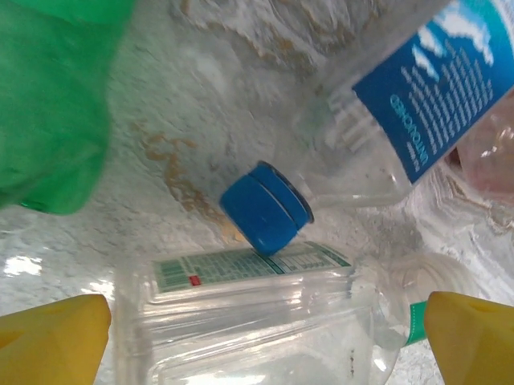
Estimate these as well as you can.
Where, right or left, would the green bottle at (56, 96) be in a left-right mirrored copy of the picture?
right
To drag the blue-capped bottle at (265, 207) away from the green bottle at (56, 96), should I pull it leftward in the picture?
no
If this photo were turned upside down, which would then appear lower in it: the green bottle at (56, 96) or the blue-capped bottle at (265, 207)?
the green bottle
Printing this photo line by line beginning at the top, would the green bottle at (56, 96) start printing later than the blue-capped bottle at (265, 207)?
no
